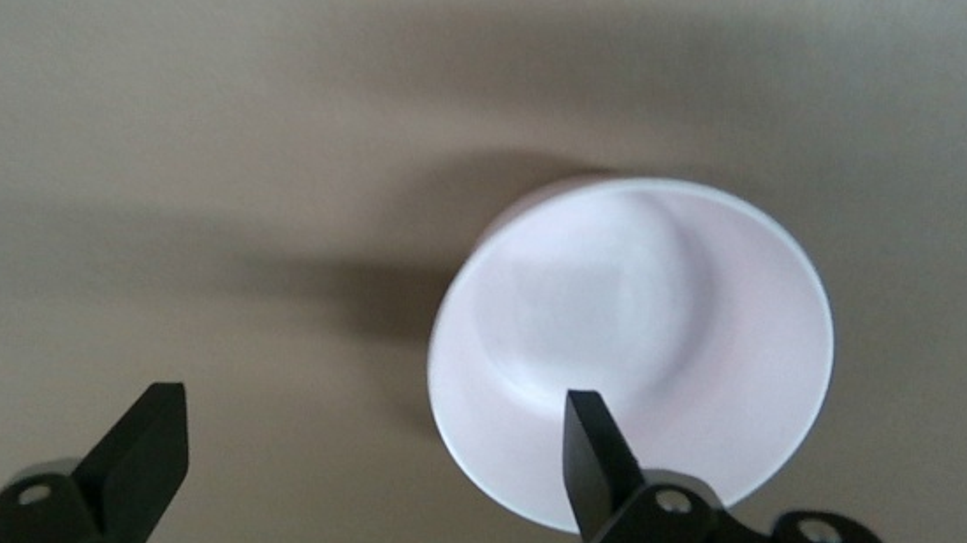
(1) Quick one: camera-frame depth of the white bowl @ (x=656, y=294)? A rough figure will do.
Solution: ~24 centimetres
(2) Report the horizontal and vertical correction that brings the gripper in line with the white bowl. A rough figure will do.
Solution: Right: 9 centimetres; up: 1 centimetre
